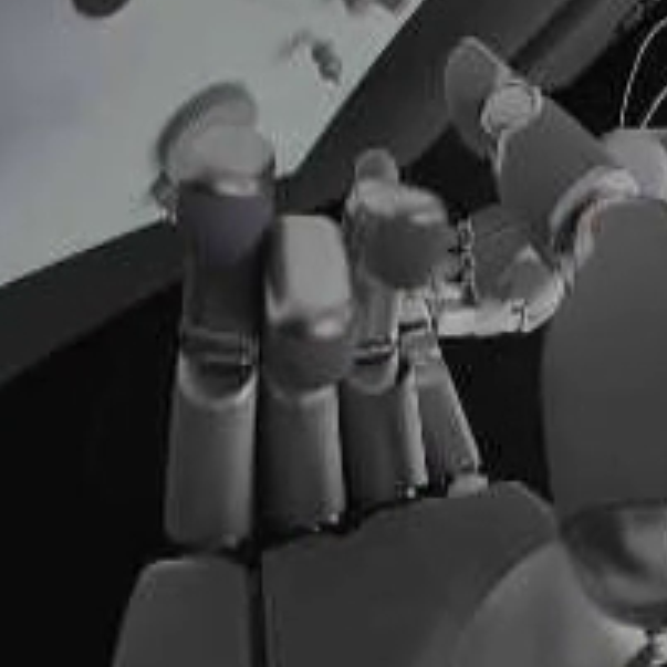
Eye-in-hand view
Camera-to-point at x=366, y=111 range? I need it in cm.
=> 42.1 centimeters.
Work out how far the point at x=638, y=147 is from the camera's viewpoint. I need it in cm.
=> Roughly 28.3 centimeters.
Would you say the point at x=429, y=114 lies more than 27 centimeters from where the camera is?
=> Yes
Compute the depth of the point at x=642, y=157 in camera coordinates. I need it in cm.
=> Looks like 28.0 centimeters.
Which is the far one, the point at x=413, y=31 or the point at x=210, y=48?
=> My answer is the point at x=413, y=31.
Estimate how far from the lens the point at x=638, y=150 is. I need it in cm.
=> 28.3 centimeters, roughly.
